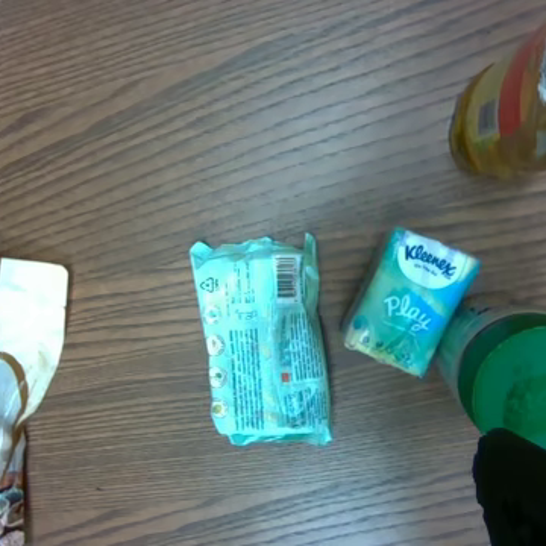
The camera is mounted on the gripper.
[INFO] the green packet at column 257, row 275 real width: 6.9 cm
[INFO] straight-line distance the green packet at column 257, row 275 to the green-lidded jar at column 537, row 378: 15.0 cm
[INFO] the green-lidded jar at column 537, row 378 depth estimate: 21.3 cm
